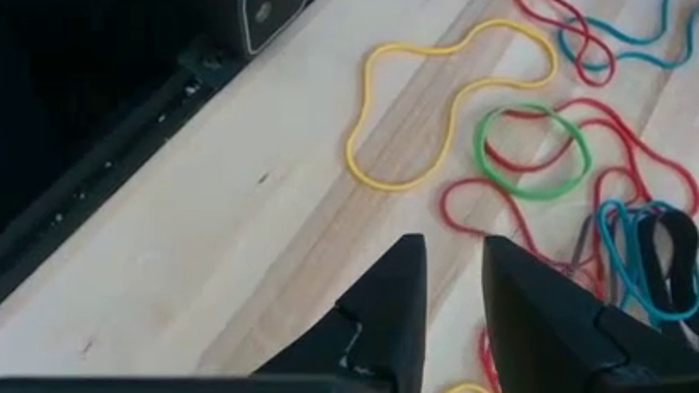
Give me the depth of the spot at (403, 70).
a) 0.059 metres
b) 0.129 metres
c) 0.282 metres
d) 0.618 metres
c
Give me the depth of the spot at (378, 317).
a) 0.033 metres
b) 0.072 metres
b
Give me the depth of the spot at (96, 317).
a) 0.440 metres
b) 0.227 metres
b
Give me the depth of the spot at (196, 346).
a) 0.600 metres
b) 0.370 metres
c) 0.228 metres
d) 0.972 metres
c
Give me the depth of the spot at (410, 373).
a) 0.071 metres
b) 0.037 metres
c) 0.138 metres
a
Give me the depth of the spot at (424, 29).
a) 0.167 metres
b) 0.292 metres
b
